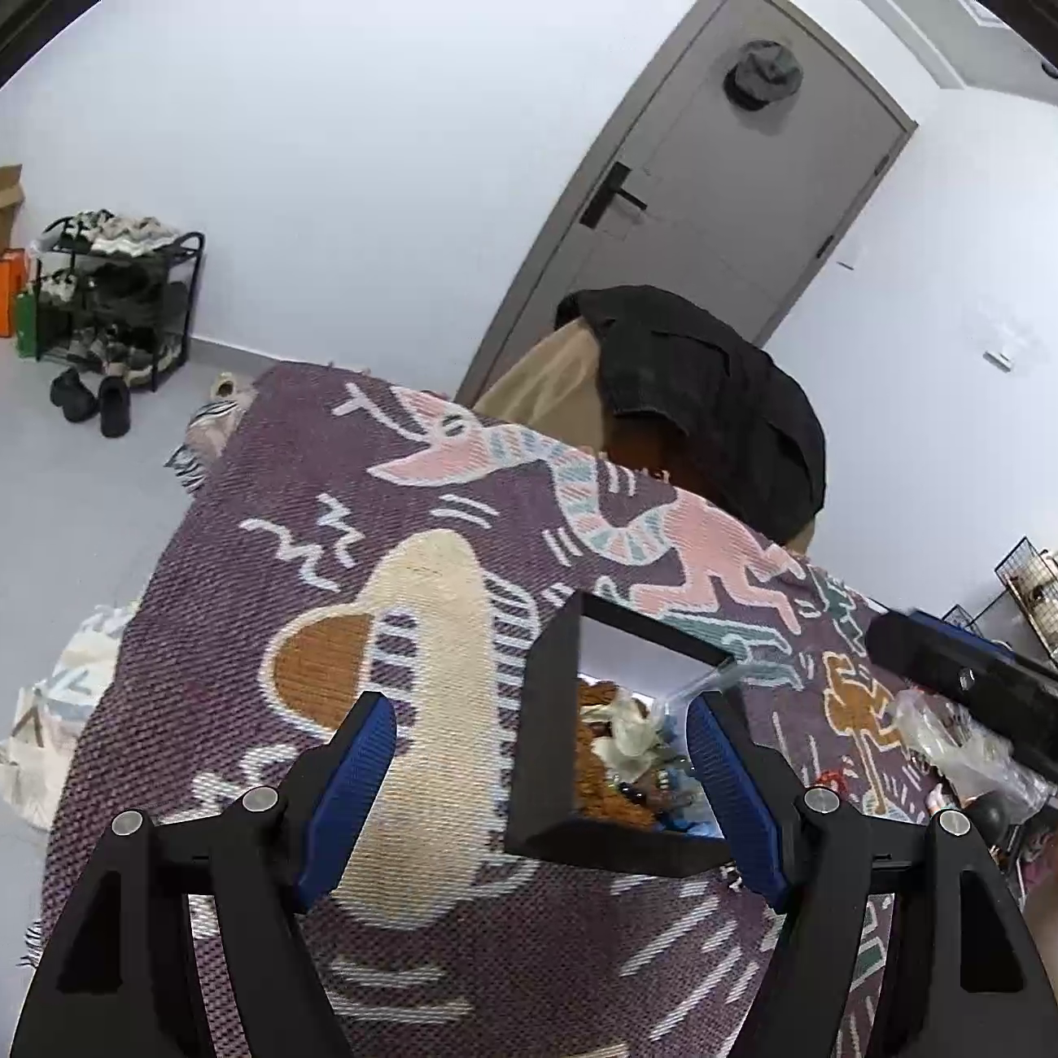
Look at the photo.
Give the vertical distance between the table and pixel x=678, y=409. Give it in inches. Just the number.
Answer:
1.9
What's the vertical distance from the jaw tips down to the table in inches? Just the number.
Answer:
4.0
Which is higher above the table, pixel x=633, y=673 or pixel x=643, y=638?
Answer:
pixel x=643, y=638
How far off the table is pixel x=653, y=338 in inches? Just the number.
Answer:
3.9
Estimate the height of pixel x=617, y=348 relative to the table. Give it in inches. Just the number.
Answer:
2.8
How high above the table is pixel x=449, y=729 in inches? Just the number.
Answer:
0.0
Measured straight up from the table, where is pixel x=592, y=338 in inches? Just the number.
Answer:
2.4
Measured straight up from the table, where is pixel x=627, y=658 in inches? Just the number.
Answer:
1.1
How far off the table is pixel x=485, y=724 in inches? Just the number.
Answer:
0.0
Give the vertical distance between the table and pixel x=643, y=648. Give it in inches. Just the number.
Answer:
1.5
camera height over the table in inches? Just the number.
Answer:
8.0
